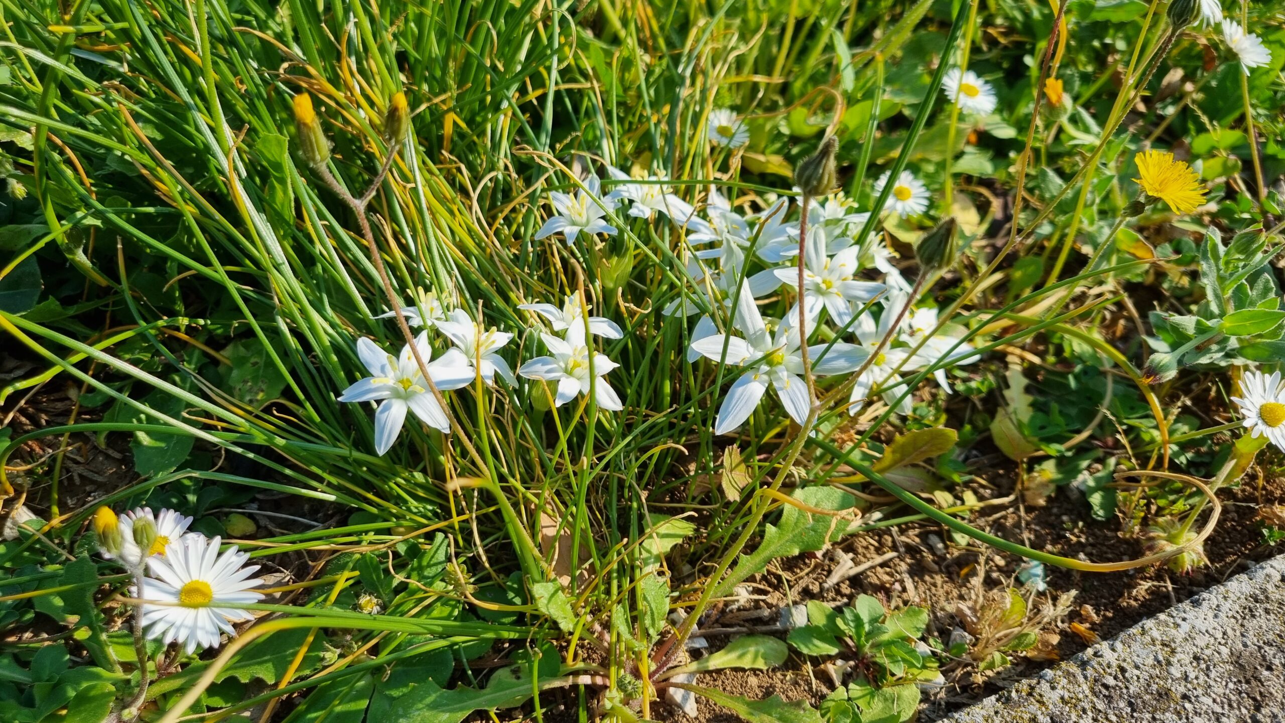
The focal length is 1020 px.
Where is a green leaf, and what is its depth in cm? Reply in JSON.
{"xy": [793, 534], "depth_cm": 22.3}
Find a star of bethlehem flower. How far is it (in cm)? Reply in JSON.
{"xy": [769, 365], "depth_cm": 20.9}
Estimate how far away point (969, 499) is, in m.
0.260
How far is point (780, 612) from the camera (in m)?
0.239
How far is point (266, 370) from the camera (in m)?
0.236
